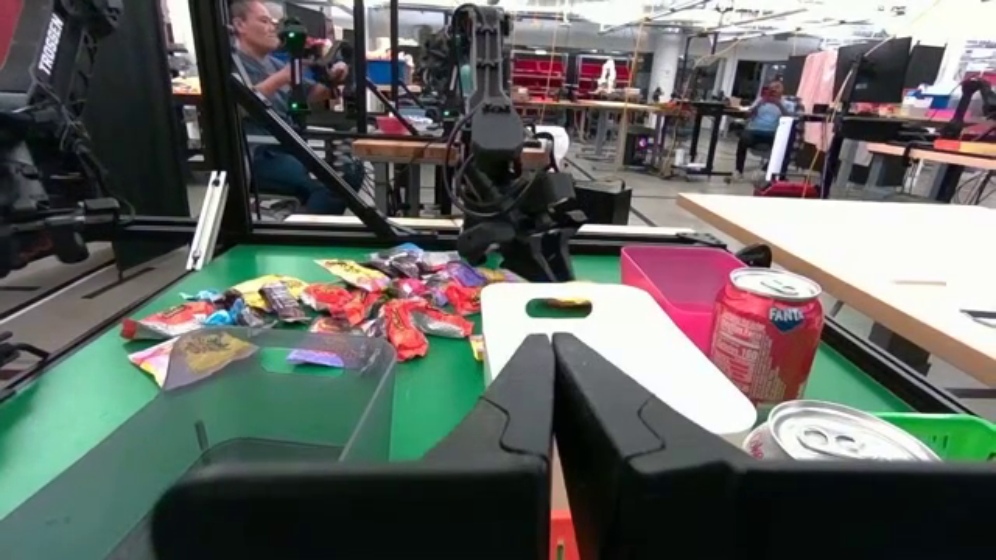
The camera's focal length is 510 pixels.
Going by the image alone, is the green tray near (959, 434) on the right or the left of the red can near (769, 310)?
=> right
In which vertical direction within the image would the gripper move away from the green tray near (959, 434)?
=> up
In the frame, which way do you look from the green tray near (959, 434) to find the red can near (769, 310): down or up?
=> up
